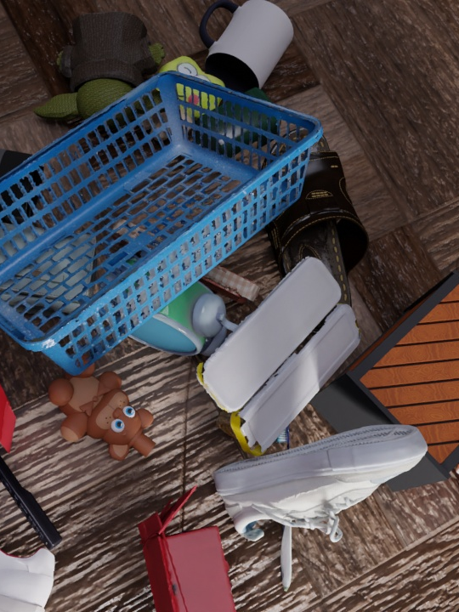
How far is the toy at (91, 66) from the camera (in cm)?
96.6
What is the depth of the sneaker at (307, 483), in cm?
78.1
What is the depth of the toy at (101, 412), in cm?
84.4
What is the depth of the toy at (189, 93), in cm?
98.5
